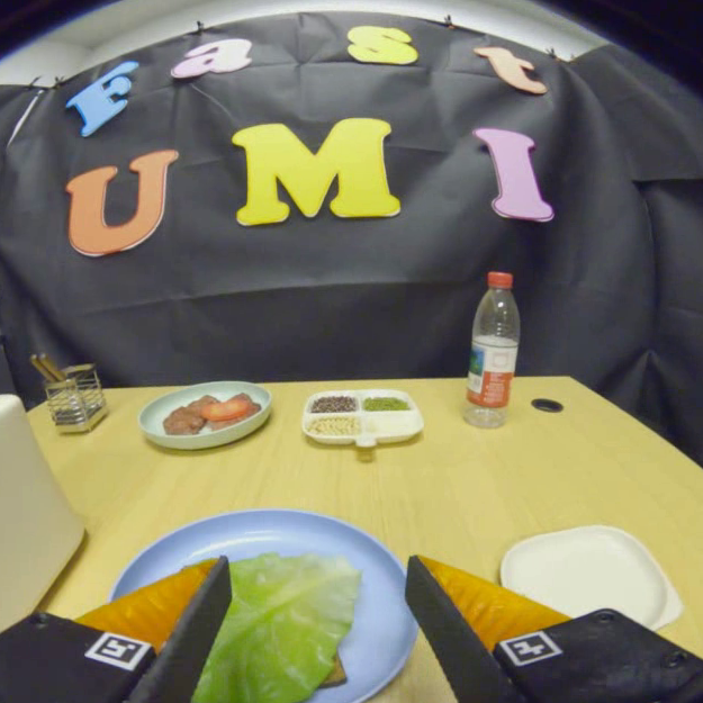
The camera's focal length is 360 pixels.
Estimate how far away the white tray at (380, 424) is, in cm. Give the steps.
Physical size ≈ 16.6 cm
Edges: (303, 418), (422, 418)
Apparent size = 422 − 303 = 119 px
Distance from the camera = focal length × physical size / apparent size = 360 × 16.6 / 119 = 50.2 cm
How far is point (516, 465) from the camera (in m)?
0.380
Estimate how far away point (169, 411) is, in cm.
54.4
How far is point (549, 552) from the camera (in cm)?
22.8
